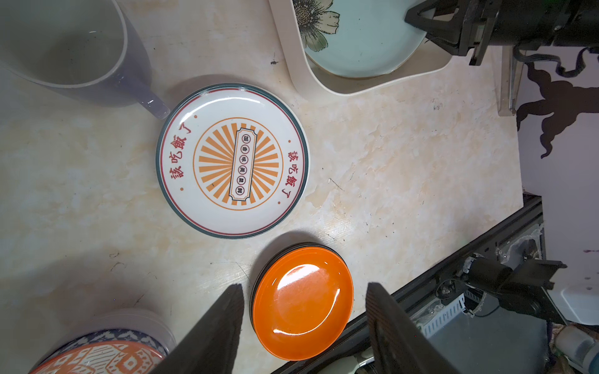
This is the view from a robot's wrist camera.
State the lateral offset of the orange plate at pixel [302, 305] with respect to the gripper tips. Measure in millimetres. Answer in a sentence.
The sideways correction needed to align the end effector with the orange plate is 4 millimetres to the right.
Tell me how much farther the gripper must advance to line up with the orange plate. Measure in millimetres. Answer in a sentence.
For the fingertips to be even with the orange plate, the arm must advance 142 millimetres.
In the camera on the hand, the orange plate is how much up or down from the gripper center line (millimetres)? Answer in a sentence.
The up/down offset of the orange plate from the tool axis, in the gripper's frame, is 215 millimetres down.
